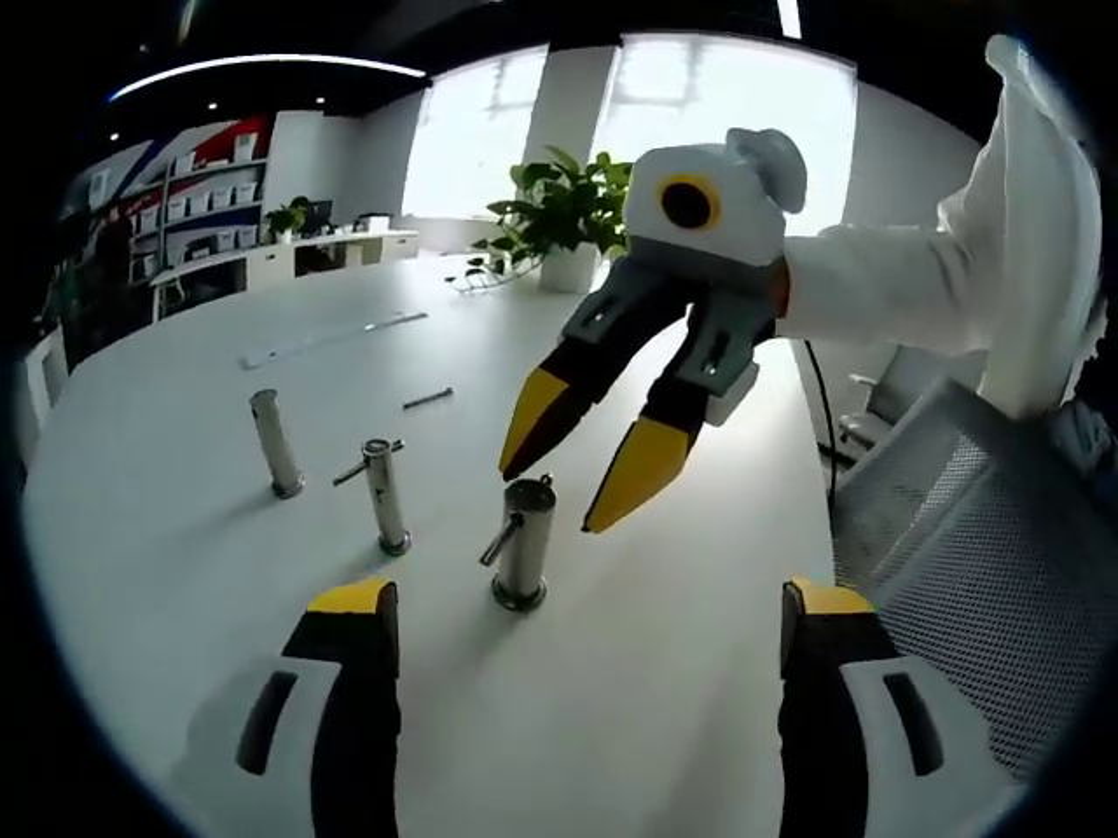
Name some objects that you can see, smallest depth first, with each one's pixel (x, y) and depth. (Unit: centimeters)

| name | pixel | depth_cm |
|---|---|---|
| metal cylindrical post | [376, 454] | 13.9 |
| metal cylindrical post | [519, 583] | 15.3 |
| metal cylindrical post | [287, 480] | 17.3 |
| green potted plant | [565, 215] | 71.7 |
| white cabinet | [402, 247] | 266.6 |

